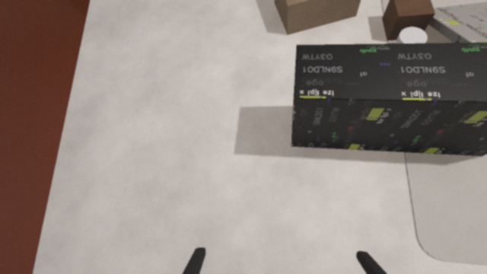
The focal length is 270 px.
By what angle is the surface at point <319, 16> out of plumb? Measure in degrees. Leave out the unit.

0

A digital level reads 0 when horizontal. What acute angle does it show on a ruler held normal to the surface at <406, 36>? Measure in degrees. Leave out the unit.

90

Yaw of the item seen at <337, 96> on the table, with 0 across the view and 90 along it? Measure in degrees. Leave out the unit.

6

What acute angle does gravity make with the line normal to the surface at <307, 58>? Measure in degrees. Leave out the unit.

0

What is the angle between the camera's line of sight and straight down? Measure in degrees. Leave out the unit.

25

